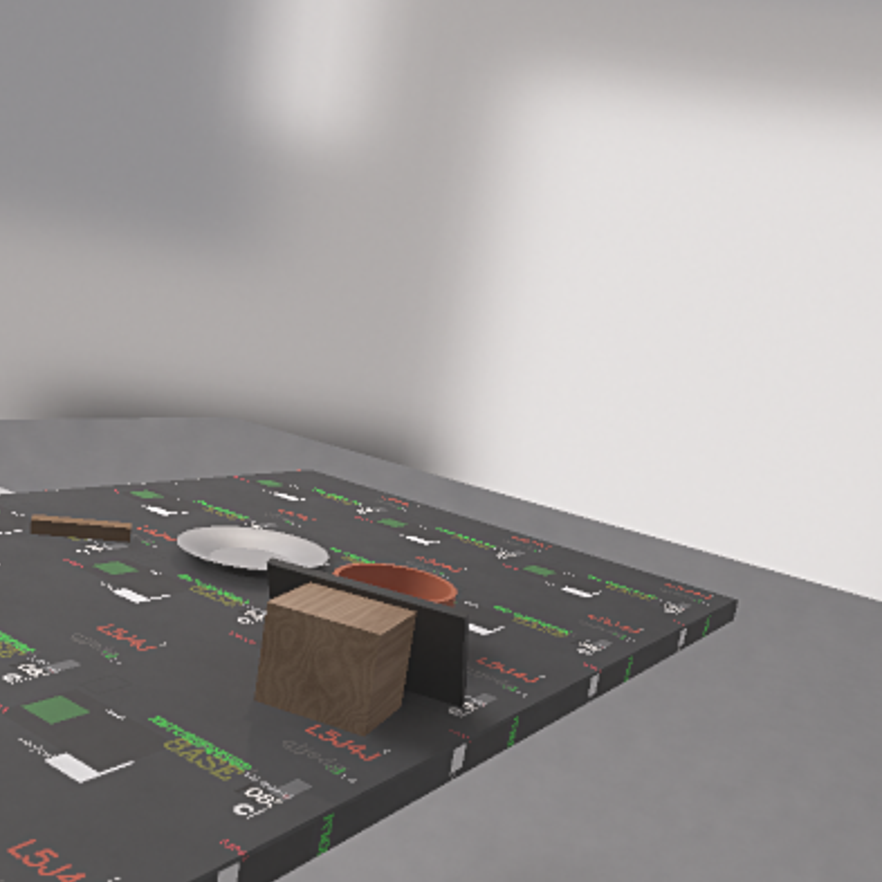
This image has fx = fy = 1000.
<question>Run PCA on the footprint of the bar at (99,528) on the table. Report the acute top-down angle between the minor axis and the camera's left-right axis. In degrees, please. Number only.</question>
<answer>74</answer>
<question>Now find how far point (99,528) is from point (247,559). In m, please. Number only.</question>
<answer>0.16</answer>
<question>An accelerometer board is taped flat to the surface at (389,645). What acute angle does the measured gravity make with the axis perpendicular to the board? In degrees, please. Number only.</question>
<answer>89</answer>
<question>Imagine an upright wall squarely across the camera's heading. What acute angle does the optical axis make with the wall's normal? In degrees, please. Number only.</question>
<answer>8</answer>
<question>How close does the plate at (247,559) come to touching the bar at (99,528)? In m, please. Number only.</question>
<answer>0.05</answer>
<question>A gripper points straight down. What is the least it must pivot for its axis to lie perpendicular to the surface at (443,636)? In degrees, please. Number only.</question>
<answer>68</answer>
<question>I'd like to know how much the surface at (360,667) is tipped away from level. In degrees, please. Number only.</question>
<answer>90</answer>
